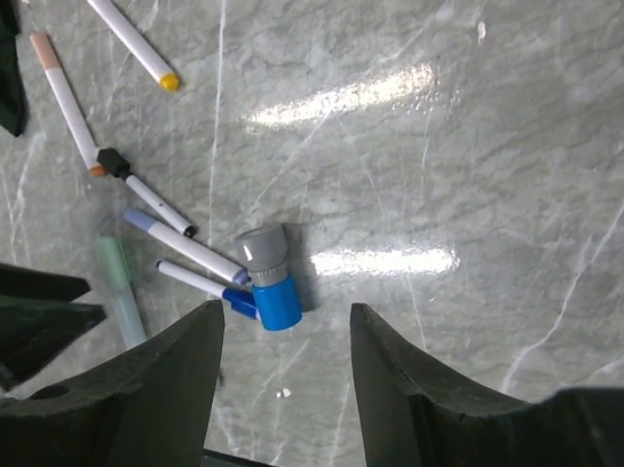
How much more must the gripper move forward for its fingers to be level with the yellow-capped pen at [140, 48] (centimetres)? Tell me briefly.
22.2 centimetres along the approach axis.
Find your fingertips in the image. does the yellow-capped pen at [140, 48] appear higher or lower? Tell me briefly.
In the image, the yellow-capped pen at [140, 48] appears higher than the fingertips.
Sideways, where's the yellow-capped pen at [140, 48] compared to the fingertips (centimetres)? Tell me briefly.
Should be 10.6 centimetres left.
